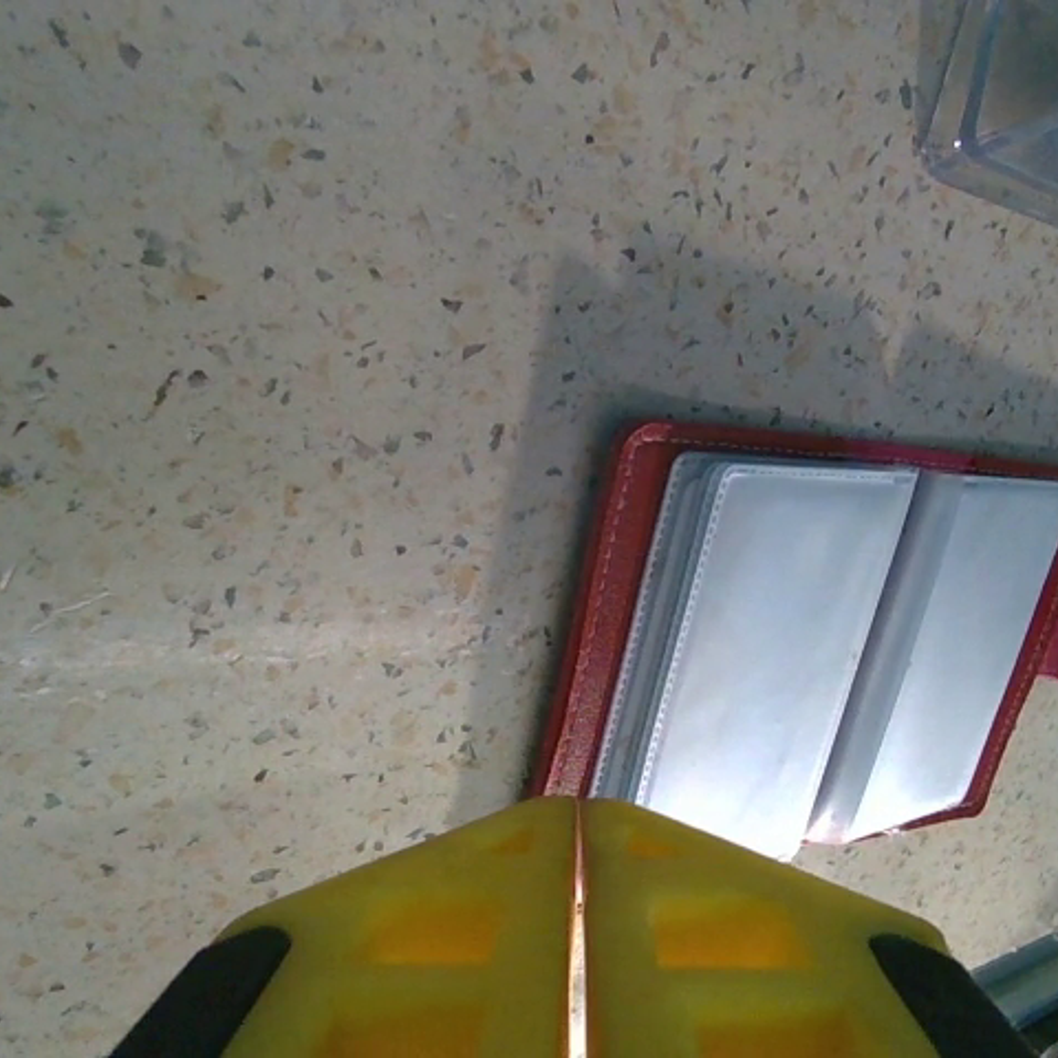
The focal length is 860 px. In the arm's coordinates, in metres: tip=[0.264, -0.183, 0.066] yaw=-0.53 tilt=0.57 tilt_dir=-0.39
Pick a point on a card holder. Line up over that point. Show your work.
Card holder: pixel (832, 651)
Where the gripper would land: (391, 626)
Offset right in the picture ~ 0.090 m
Offset up in the picture ~ -0.027 m
Picture right, in the arm's axes = (cos(yaw), sin(yaw)) = (cos(-0.53), sin(-0.53)) = (0.863, -0.506)
Picture up, in the arm's axes = (-sin(yaw), cos(yaw)) = (0.506, 0.863)
Move = offset right * picture right + offset up * picture up = 0.090 * (0.863, -0.506) + (-0.027) * (0.506, 0.863) = (0.064, -0.069) m
New position = tip + move = (0.264, -0.183) + (0.064, -0.069) = (0.328, -0.252) m
Distance to move = sqrt(0.064**2 + (-0.069)**2) = 0.094 m
Lined up to begin with (within 0.02 m)? 0.094 >= 0.02, so no
